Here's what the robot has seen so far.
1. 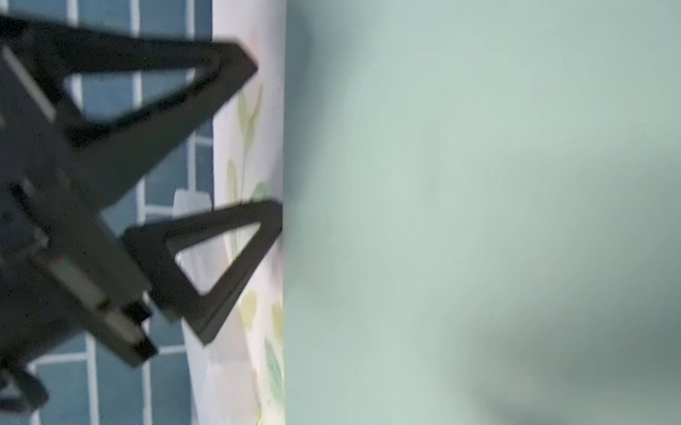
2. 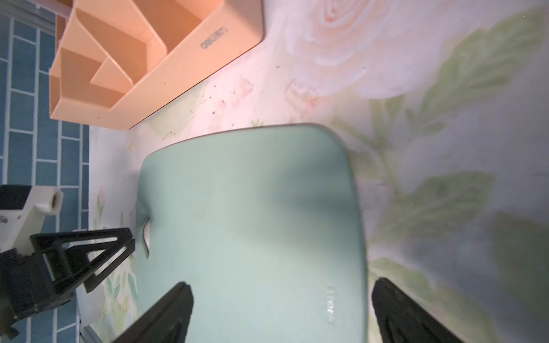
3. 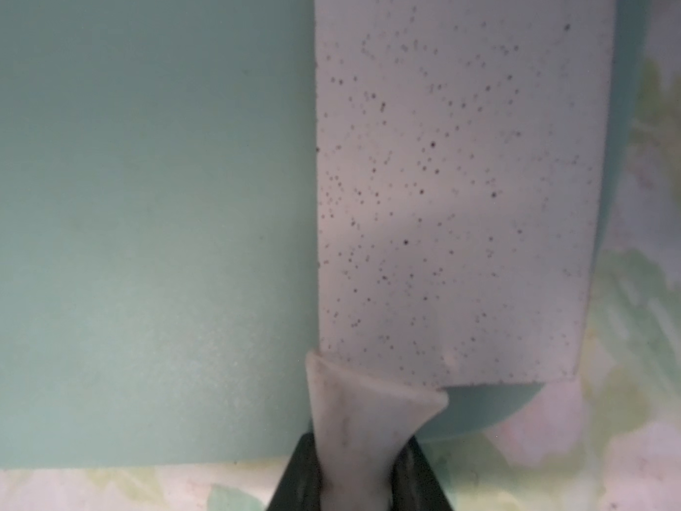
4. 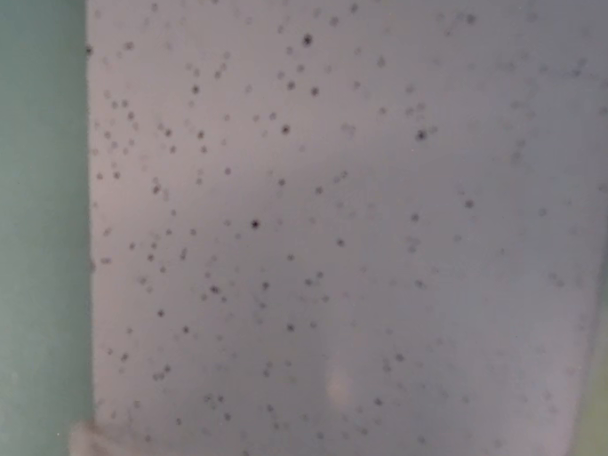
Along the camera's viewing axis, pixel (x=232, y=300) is 8.1 cm out.
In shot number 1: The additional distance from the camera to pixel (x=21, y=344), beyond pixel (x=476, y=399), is 9.6 cm.
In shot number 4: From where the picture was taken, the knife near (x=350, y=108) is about 8.4 cm away.
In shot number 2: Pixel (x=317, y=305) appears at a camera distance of 13.9 cm.
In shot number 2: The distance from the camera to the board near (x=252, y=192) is 17.7 cm.
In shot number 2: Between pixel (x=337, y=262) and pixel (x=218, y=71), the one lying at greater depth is pixel (x=218, y=71).
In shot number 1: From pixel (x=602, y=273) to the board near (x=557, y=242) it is 1.4 cm.
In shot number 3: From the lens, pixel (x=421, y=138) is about 7.8 cm away.
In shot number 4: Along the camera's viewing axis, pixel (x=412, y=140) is 8.6 cm out.
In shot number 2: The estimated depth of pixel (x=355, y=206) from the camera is 12.8 cm.
